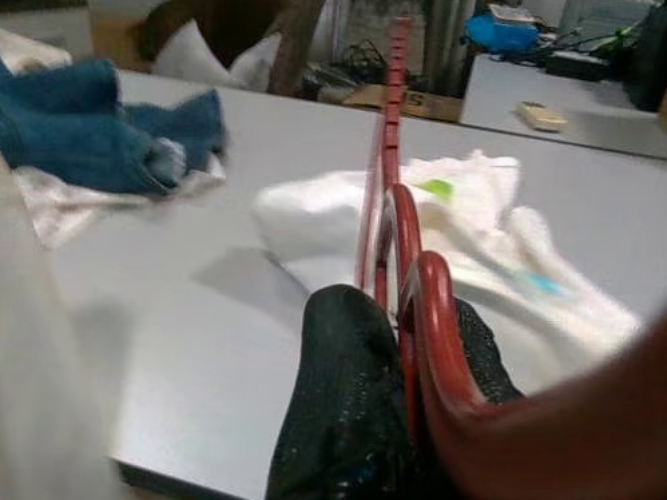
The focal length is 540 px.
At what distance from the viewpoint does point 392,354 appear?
2.84 inches

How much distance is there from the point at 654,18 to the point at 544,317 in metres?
1.033

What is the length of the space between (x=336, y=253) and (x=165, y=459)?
16.5 centimetres

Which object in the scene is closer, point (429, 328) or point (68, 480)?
point (429, 328)

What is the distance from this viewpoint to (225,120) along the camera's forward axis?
732 mm

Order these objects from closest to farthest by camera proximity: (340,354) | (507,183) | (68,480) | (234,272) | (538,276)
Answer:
(340,354)
(68,480)
(538,276)
(234,272)
(507,183)

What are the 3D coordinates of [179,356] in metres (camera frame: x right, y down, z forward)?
(-0.094, 0.065, 0.335)

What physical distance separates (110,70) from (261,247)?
271mm

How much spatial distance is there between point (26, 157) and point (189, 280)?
20.3 centimetres

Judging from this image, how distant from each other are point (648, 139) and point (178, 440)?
847mm

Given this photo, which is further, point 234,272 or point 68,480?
point 234,272

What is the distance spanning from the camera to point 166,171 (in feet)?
1.638

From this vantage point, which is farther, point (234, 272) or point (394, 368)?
point (234, 272)

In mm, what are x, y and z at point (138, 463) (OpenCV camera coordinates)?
(-96, 105, 267)

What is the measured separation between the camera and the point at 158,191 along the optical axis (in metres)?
0.507

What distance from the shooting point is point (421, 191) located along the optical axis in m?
0.374

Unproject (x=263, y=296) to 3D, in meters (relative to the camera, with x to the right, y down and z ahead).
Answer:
(-0.050, 0.034, 0.394)

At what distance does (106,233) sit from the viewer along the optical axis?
0.451 meters

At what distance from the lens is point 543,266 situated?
13.96 inches

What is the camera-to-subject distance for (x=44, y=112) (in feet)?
1.695

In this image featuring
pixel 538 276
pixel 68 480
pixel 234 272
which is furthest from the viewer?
pixel 234 272

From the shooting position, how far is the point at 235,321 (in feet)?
1.206
